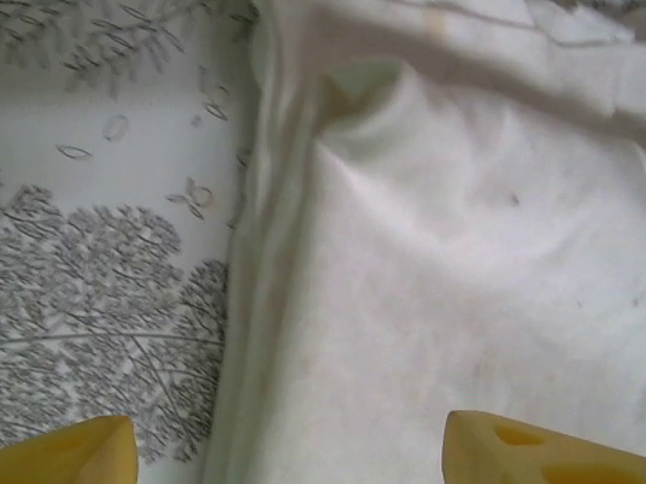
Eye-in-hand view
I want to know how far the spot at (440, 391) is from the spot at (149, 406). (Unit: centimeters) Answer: I'd say 8.3cm.
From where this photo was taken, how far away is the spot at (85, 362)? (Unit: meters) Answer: Around 0.139m.
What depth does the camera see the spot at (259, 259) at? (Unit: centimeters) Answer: Looks like 14.8cm.
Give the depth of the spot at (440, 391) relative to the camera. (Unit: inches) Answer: 6.5in or so.
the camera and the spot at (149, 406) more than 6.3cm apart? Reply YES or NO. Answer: YES
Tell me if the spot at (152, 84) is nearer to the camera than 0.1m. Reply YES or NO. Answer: NO
